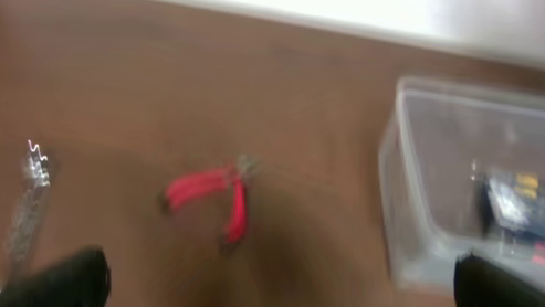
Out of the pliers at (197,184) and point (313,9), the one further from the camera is point (313,9).
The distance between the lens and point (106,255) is 32cm.
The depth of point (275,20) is 60cm.
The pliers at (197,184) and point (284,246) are 11cm apart.
